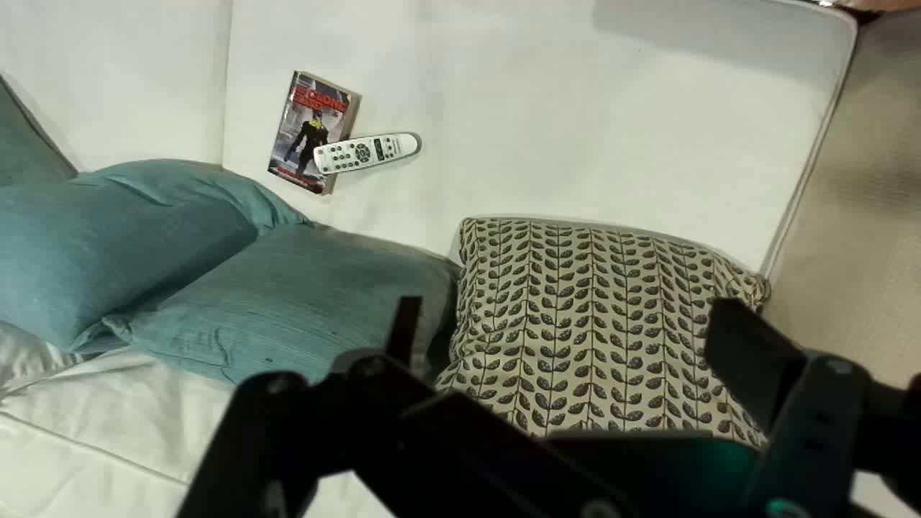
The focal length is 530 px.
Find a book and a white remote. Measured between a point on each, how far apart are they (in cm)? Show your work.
Book: pixel (306, 121), depth: about 84.9 cm
White remote: pixel (366, 153), depth: about 83.8 cm
Gap in the image plane: about 11.1 cm
Depth gap = 84.9 - 83.8 = 1.1 cm
Straight-line distance = sqrt(gap in the image plane^2 + depth gap^2) = sqrt(11.1^2 + 1.1^2) = 11.2 cm
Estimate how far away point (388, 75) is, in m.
0.83
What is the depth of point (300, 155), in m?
0.87
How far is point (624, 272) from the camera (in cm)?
69.8
